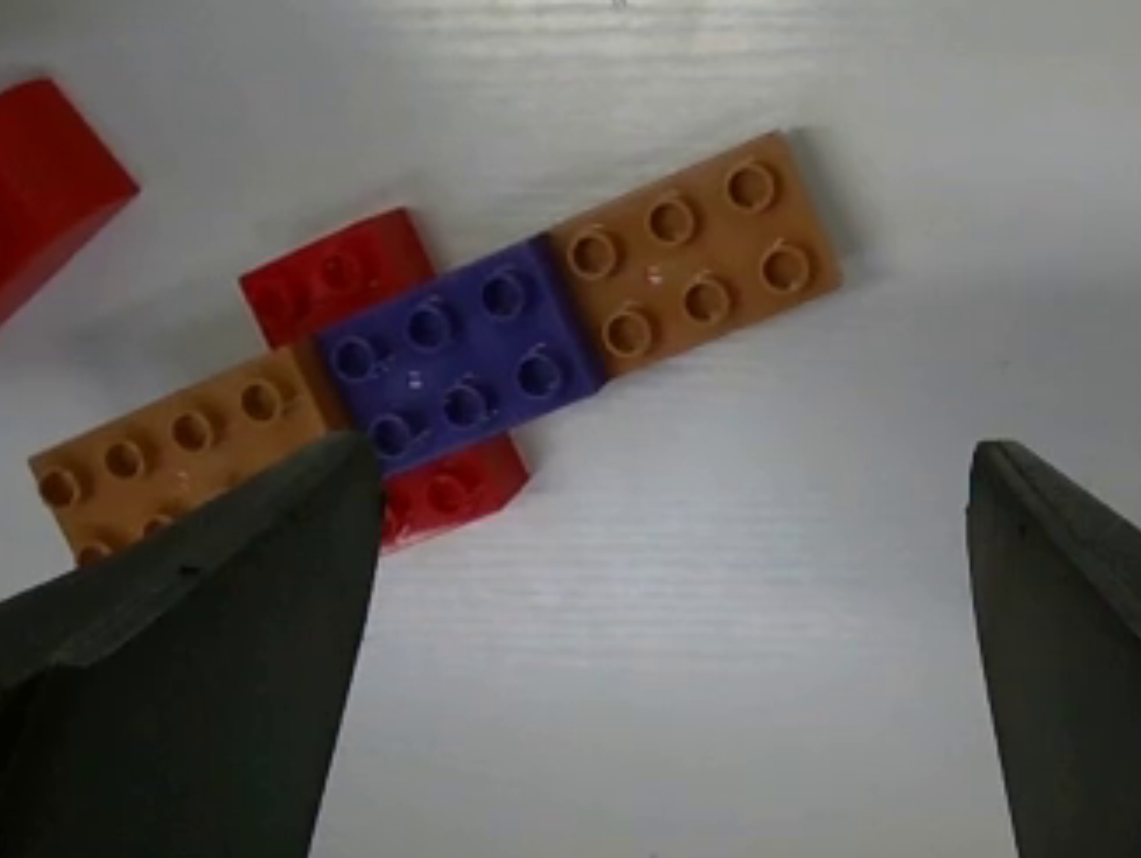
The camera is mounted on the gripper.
**Question:** How wide must the gripper open to fit around the orange-brown brick at x=715, y=250?
[a] 0.030 m [b] 0.015 m
**Answer:** a

**Question:** need width of the blue-purple brick at x=467, y=355
[a] 0.030 m [b] 0.046 m [c] 0.071 m
**Answer:** a

**Question:** I'd like the real length of the orange-brown brick at x=715, y=250, please.
[a] 0.048 m [b] 0.221 m [c] 0.133 m [d] 0.080 m
**Answer:** a

**Question:** What is the true 3D distance from the red square plastic brick at x=15, y=183 to the blue-purple brick at x=467, y=355?
[a] 0.105 m [b] 0.043 m [c] 0.067 m
**Answer:** a

